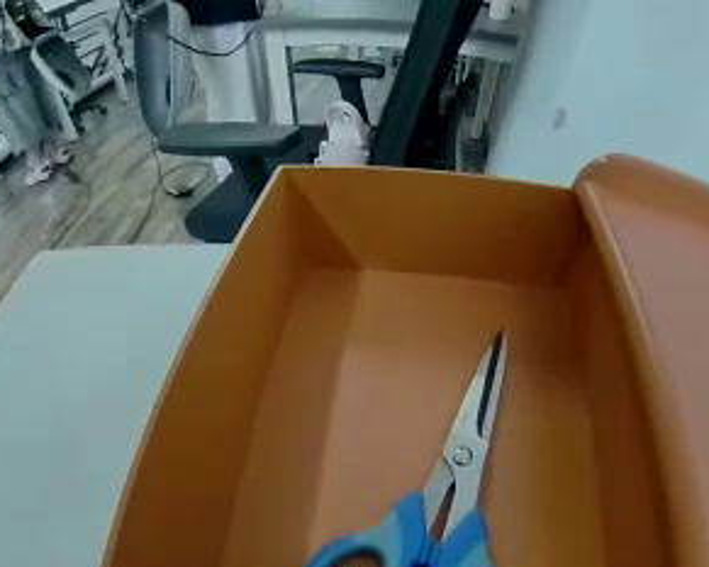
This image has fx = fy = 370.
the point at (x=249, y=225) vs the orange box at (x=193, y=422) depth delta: 0.038 m.
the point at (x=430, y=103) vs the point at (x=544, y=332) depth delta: 0.455 m.
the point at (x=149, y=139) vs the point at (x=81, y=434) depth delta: 2.447 m.
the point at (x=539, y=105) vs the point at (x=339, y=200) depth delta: 0.325 m.
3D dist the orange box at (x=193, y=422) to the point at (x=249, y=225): 0.072 m.
